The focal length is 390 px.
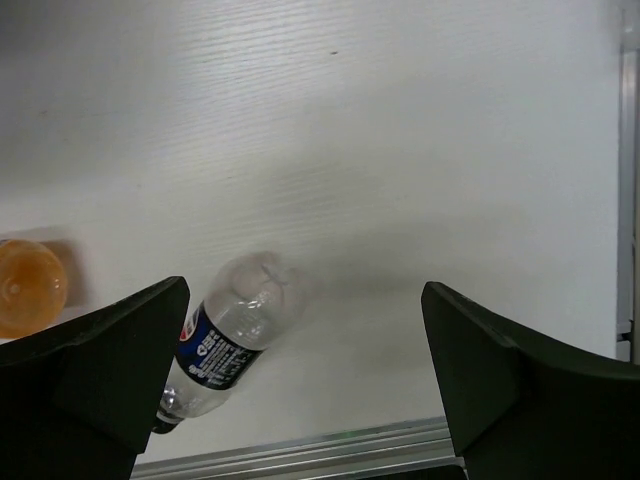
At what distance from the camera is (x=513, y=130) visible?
10.89 inches

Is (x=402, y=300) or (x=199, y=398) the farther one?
(x=402, y=300)

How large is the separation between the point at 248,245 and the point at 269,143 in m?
0.077

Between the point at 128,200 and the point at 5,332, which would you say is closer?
the point at 5,332

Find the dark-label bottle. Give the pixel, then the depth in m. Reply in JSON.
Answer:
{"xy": [228, 335], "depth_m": 0.252}

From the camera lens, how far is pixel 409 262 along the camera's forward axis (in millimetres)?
301

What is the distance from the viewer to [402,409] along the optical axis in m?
0.334

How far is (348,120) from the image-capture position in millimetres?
274

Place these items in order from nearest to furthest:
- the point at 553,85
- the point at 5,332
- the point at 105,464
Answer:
1. the point at 105,464
2. the point at 5,332
3. the point at 553,85

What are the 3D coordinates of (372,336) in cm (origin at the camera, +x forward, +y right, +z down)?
(31.6, 4.2, 7.3)

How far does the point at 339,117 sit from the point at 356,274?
11.6 cm

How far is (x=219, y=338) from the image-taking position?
0.255m

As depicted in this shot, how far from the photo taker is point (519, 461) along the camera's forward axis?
78 mm

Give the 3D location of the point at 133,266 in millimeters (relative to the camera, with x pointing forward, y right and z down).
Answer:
(299, -143, 16)

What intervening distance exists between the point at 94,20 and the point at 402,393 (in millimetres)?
358

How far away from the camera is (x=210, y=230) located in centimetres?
29.2

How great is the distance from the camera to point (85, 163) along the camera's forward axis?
10.97 inches

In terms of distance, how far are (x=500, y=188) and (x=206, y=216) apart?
218 millimetres
